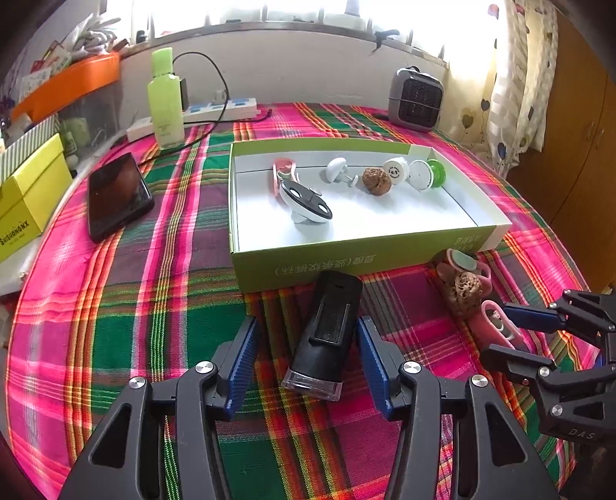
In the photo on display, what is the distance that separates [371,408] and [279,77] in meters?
0.657

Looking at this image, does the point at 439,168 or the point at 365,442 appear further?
the point at 439,168

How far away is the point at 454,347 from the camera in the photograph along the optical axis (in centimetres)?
12.4

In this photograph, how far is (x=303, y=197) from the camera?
0.545 feet

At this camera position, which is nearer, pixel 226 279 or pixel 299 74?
pixel 226 279

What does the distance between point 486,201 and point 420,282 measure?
0.133 m

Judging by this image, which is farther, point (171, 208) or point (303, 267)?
point (171, 208)

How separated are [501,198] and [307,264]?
1.157ft

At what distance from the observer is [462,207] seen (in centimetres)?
22.4

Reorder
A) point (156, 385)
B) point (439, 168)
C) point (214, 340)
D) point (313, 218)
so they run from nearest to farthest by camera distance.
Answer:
1. point (156, 385)
2. point (214, 340)
3. point (313, 218)
4. point (439, 168)

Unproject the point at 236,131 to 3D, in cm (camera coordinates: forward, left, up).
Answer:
(30.6, 10.7, 19.4)

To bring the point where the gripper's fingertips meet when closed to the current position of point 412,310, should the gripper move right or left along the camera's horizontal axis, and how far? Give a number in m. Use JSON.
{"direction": "right", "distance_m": 0.069}

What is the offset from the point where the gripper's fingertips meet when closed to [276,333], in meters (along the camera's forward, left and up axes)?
(-0.005, 0.017, -0.005)

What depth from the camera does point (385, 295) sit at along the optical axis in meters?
0.147

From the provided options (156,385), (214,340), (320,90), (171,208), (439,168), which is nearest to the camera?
(156,385)

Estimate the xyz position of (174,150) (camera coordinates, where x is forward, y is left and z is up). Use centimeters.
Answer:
(26.2, 18.3, 15.2)

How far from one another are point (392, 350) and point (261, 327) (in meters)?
0.071

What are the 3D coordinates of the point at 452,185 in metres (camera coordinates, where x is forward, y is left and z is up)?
(0.231, -0.171, 0.090)

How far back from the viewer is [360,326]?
0.108 m

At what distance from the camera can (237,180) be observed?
0.703 ft

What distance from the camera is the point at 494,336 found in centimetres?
11.4

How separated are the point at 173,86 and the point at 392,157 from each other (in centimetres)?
30.5

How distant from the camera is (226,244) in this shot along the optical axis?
163 mm

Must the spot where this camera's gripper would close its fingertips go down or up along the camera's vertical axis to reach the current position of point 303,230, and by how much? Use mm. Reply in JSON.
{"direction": "up", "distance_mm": 58}

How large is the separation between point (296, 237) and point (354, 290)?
6.6cm

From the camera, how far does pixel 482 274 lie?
145 millimetres

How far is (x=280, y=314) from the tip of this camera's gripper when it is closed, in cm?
1.6
